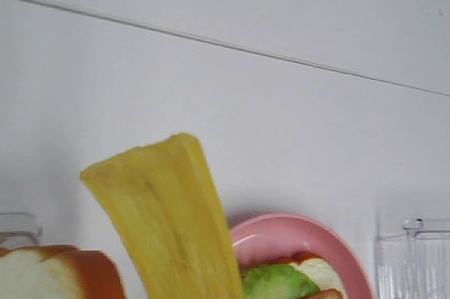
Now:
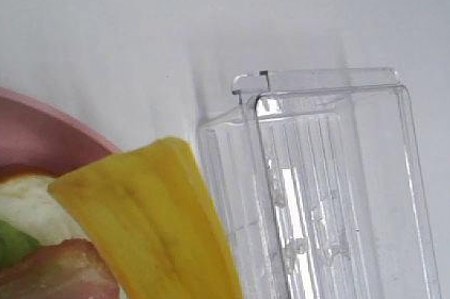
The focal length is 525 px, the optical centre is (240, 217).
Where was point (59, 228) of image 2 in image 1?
[326, 283]
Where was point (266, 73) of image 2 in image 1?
[420, 220]
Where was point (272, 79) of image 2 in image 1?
[424, 223]
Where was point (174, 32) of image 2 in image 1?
[369, 191]
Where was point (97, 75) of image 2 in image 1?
[335, 211]
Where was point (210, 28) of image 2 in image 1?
[386, 189]
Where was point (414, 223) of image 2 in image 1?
out of view
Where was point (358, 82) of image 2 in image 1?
out of view
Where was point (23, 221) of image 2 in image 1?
[313, 278]
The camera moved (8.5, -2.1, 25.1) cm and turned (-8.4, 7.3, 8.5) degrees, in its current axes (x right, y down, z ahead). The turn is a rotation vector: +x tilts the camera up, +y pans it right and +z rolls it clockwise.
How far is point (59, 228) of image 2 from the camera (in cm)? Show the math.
In image 1: (326, 283)
Lens distortion: small
Without the rotation = (326, 283) rotated by (8.4, -7.3, -8.5) degrees = (261, 197)
Shift in x = 261 - 59 = 202 px
Pixels from centre = 261 - 240 = 21 px
Depth = (focal length × move right - pixels from centre × move ahead) / shift = (525 × 8.5 - 21 × 25.1) / 202 = (4462.5 - 527.1) / 202 = 3935.4 / 202 = 19.5 cm
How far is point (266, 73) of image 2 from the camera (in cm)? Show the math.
In image 1: (420, 220)
Lens distortion: small
Without the rotation = (420, 220) rotated by (8.4, -7.3, -8.5) degrees = (343, 123)
Shift in x = 343 - 266 = 77 px
Pixels from centre = 343 - 240 = 103 px
Depth = (focal length × move right - pixels from centre × move ahead) / shift = (525 × 8.5 - 103 × 25.1) / 77 = (4462.5 - 2585.3) / 77 = 1877.2 / 77 = 24.4 cm
